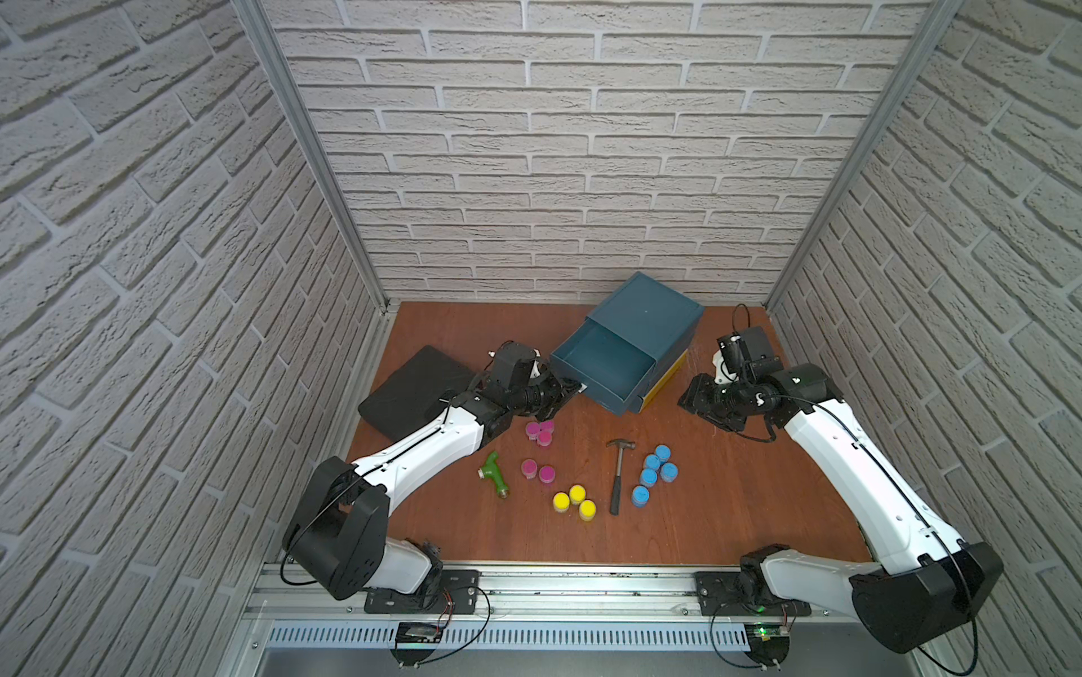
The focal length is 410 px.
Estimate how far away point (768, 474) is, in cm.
91.1
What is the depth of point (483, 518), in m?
0.845
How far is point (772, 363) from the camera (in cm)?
57.8
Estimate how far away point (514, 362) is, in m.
0.630
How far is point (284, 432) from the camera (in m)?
0.832
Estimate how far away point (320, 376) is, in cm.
95.8
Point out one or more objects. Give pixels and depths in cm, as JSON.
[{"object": "green toy drill", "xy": [491, 470], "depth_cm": 88.8}, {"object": "steel claw hammer", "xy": [621, 444], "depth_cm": 93.4}, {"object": "black tool case", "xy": [404, 376], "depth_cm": 101.3}]
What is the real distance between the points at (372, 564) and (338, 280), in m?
0.785
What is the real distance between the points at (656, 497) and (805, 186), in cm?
80.8
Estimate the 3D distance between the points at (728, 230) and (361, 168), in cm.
92.1
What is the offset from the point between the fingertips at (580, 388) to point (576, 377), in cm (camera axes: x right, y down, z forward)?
-0.8, -2.3, -0.4
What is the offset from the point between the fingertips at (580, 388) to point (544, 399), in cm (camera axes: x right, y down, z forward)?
-7.0, 0.8, -9.8
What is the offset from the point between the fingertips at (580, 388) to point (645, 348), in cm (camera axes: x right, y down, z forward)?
13.5, -8.2, 1.6
